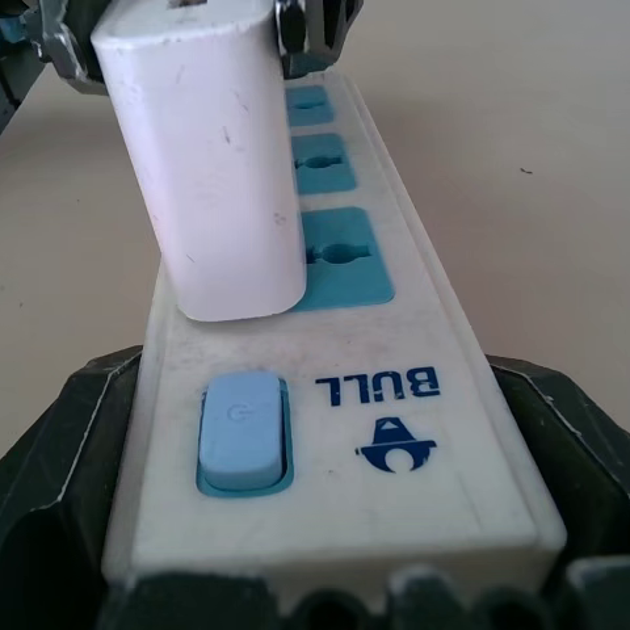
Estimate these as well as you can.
<question>Suppose this photo were printed on window glass so it reads correctly from indoors. Seen from outdoors, is the long white power strip to the left or right of the blue switch?
1) right
2) left</question>
<answer>2) left</answer>
<question>Looking from the camera, on which side of the blue switch would you find the long white power strip, right or left?
1) left
2) right</question>
<answer>2) right</answer>
